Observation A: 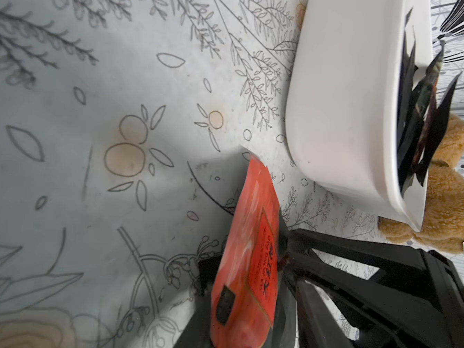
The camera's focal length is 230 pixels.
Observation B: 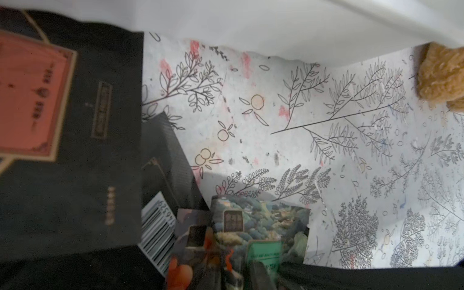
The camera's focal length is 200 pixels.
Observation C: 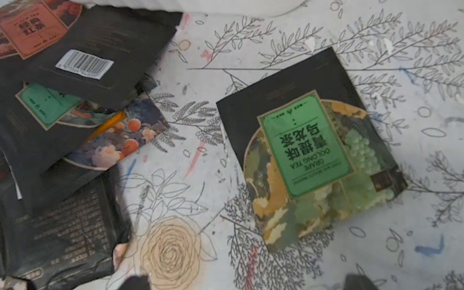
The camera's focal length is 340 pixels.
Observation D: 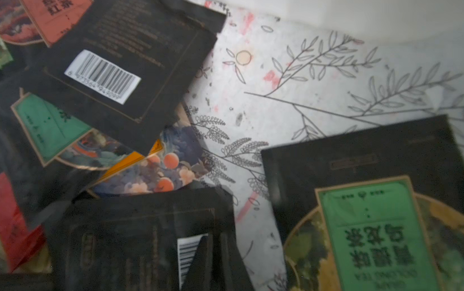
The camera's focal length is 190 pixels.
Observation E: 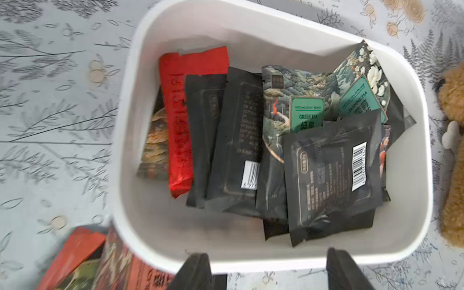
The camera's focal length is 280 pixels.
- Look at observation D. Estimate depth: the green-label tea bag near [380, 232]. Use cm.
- Estimated at 8.8 cm.
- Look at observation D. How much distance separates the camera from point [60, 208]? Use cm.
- Point [60, 208] sits about 9.0 cm away.
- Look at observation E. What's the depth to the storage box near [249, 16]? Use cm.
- 19.5 cm or so.
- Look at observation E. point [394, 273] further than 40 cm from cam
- no
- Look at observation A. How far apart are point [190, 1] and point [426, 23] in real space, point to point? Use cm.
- 20.5 cm or so.
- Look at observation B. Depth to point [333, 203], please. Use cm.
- Depth: 14.8 cm.
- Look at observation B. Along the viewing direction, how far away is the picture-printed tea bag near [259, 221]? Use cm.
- Estimated at 9.9 cm.
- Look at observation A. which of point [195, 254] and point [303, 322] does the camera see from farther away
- Point [195, 254], it's more distant.
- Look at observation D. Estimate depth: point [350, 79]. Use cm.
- Depth: 9.7 cm.
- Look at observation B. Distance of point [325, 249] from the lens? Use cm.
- Somewhere near 14.3 cm.
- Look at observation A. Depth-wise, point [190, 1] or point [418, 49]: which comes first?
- The closer one is point [190, 1].
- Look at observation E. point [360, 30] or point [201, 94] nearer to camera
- Point [201, 94], by the look of it.
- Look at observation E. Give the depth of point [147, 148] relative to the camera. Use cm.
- It's 22.1 cm away.
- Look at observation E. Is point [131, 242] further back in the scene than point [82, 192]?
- no
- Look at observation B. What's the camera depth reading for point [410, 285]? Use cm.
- About 8.2 cm from the camera.
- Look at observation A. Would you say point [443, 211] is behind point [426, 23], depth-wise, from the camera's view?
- yes
